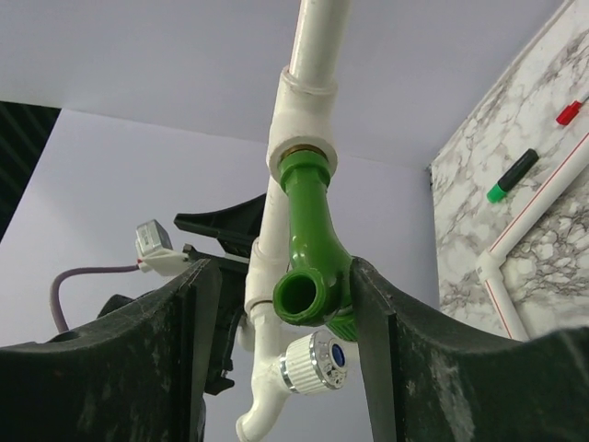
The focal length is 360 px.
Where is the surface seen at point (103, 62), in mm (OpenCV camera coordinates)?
(-397, -331, 731)

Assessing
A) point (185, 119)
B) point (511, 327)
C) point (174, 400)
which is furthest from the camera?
point (185, 119)

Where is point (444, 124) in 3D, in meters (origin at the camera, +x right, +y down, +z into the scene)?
(0.332, -0.222, 0.808)

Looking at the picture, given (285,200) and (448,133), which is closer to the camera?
(285,200)

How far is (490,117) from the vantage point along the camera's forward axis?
0.681 metres

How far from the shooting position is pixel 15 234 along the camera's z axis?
719 millimetres

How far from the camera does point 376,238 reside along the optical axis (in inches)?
33.63

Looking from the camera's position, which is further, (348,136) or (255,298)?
(348,136)

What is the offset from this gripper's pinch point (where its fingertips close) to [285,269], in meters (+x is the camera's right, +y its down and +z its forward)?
(-0.004, 0.019, 0.158)

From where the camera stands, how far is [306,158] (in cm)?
17.8

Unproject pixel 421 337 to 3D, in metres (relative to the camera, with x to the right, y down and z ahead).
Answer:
(0.025, 0.023, 0.072)

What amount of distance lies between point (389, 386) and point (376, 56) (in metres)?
0.688

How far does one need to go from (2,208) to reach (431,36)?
2901mm

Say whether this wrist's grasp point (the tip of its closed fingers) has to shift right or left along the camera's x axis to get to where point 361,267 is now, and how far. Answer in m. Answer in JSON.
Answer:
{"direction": "right", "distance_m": 0.030}

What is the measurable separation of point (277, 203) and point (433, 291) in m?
0.672

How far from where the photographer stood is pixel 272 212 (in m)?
0.262

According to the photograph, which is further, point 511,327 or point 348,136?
point 348,136

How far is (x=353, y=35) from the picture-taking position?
0.629 meters

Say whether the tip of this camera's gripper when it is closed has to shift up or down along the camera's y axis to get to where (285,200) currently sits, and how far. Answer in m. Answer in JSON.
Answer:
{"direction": "up", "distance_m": 0.036}

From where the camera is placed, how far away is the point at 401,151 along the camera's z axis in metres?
0.909

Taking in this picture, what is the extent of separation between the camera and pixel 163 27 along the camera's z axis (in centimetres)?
64.6

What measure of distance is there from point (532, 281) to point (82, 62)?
911mm

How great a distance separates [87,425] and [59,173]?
892mm

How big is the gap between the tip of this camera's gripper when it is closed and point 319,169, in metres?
0.058

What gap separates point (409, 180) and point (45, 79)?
2.920 feet

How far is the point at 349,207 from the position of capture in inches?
34.55

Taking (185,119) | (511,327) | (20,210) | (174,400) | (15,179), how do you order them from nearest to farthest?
(174,400) < (511,327) < (20,210) < (185,119) < (15,179)
